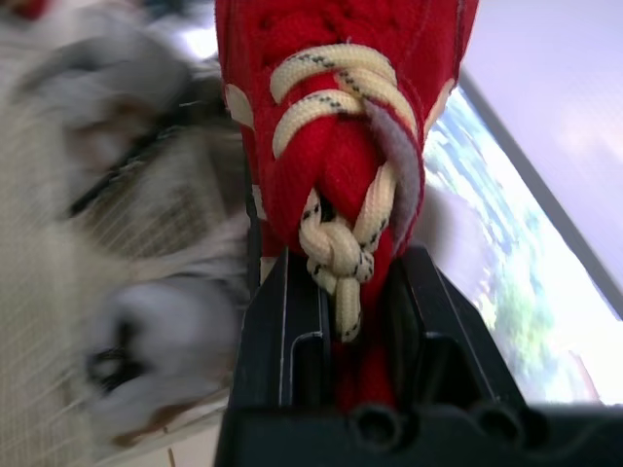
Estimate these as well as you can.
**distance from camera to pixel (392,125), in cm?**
Estimated at 6.1 centimetres.

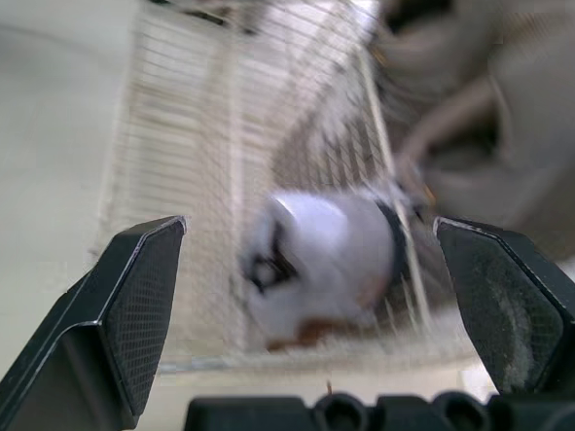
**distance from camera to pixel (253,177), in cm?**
Estimated at 34.8 centimetres.

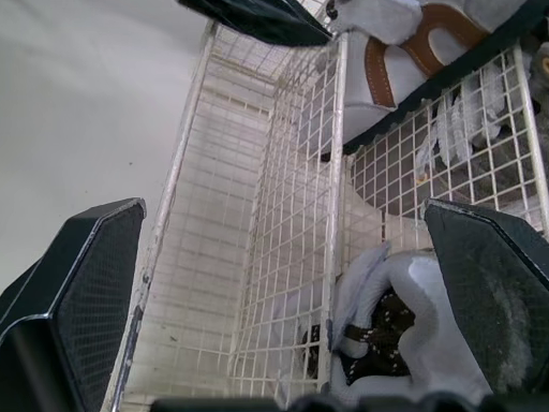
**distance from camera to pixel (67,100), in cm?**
Estimated at 26.5 centimetres.

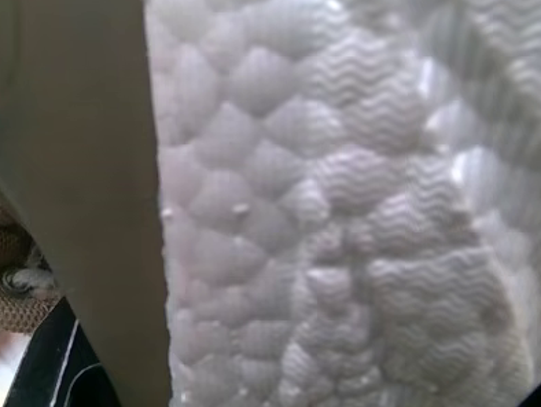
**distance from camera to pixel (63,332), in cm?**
Estimated at 7.1 centimetres.

